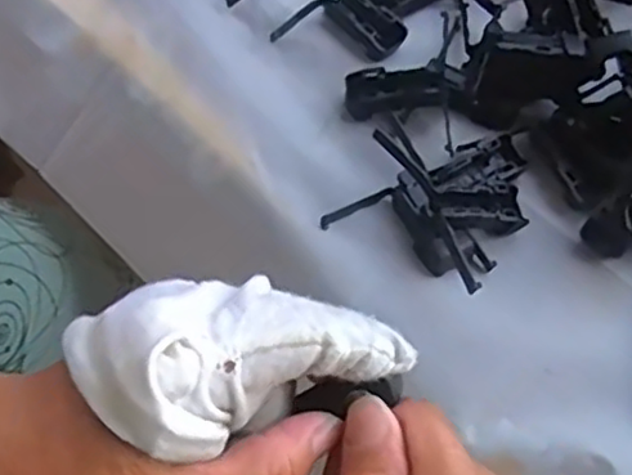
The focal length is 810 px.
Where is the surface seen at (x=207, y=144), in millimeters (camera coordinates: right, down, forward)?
(-50, -42, 386)

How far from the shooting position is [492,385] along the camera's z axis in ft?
1.083

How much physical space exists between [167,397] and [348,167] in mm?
204

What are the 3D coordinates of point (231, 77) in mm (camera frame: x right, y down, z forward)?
(-41, -78, 411)

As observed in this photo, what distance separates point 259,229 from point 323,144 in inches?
2.23

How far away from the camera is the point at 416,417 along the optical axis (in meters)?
0.242

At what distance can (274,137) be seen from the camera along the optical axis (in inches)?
15.38

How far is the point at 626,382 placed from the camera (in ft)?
1.086

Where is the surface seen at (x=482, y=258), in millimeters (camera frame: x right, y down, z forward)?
(74, 10, 357)

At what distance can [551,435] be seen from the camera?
319 millimetres

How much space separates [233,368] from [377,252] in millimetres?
152

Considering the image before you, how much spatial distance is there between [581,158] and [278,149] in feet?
0.462

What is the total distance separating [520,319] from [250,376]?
0.163m

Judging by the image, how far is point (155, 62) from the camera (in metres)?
0.409

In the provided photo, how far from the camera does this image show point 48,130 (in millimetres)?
434

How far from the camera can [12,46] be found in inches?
17.26

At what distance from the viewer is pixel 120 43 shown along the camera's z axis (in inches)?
16.43
